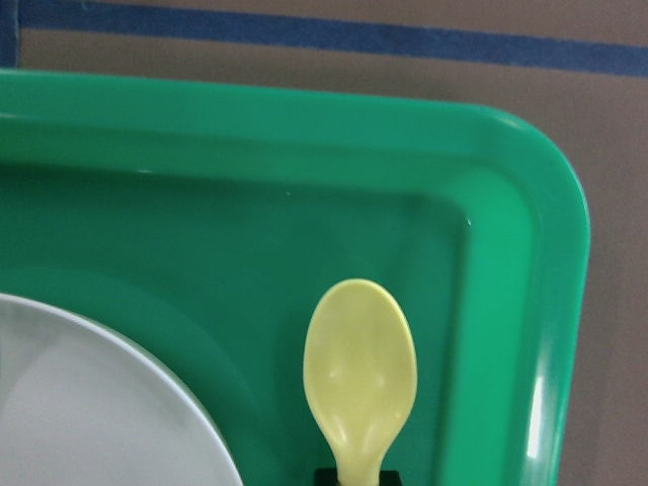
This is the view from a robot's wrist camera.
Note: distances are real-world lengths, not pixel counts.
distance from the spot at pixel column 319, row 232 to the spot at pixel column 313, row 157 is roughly 29 mm
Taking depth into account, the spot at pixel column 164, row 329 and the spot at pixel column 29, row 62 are 99 mm apart.
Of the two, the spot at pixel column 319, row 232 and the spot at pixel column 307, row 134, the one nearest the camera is the spot at pixel column 307, row 134.
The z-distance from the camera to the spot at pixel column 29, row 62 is 155 mm.
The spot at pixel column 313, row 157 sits 138 mm from the camera.
